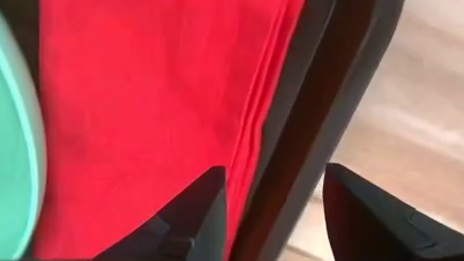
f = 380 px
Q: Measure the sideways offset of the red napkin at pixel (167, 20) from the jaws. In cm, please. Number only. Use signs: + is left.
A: 4.1
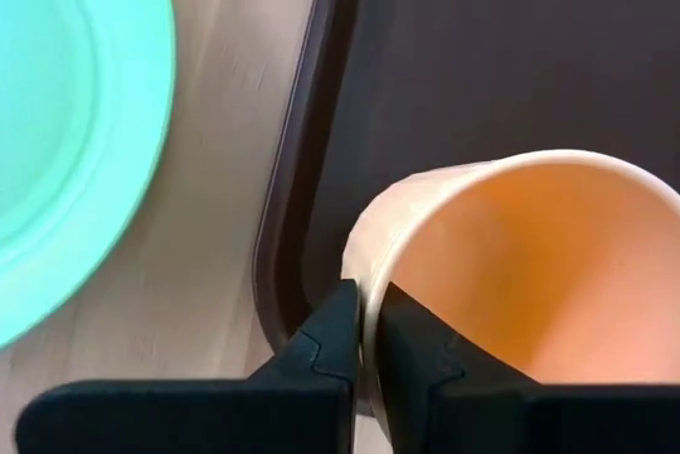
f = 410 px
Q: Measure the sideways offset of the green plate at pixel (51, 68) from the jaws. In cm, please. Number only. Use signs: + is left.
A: 13.2
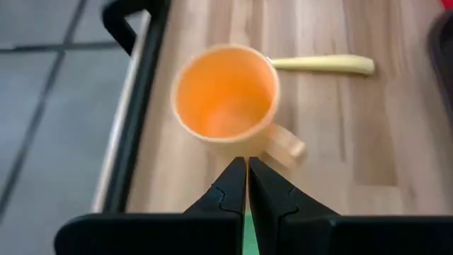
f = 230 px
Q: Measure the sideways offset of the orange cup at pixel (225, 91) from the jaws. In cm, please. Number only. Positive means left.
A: 1.4
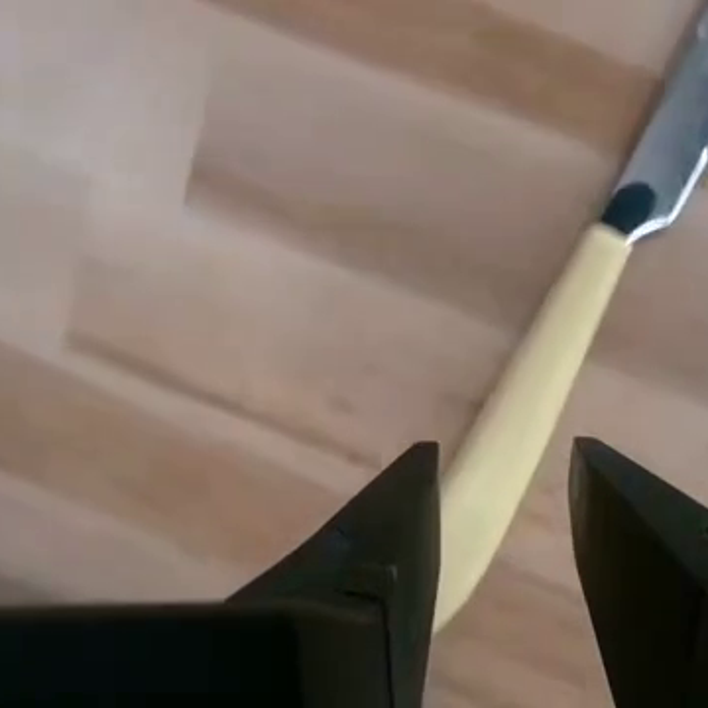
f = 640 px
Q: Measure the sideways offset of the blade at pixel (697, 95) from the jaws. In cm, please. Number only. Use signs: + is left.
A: -4.5
